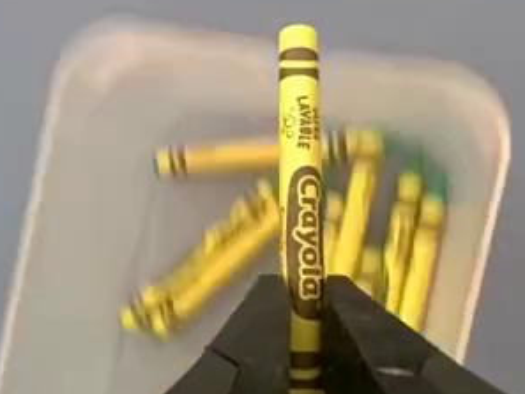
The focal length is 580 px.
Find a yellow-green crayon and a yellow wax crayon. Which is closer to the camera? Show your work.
Yellow-green crayon: at (432, 205), depth ~ 19.6 cm
Yellow wax crayon: at (165, 304), depth ~ 21.7 cm
Depths: 19.6 < 21.7
Answer: yellow-green crayon
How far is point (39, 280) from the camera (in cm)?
24.0
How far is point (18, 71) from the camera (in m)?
0.247
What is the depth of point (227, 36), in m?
0.223
